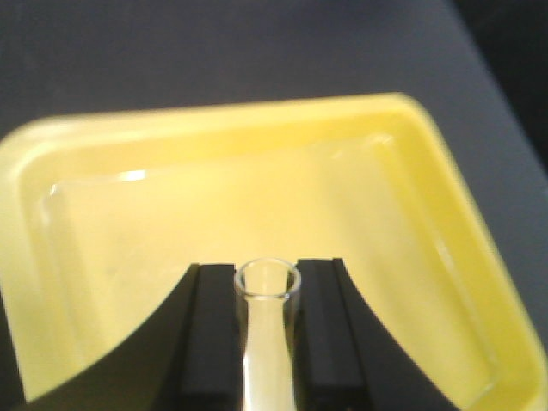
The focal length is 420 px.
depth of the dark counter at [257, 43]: 35 cm.
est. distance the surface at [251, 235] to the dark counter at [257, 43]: 17 cm.
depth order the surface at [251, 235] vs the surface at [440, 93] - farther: The surface at [440, 93].
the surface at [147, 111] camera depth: 28 cm.
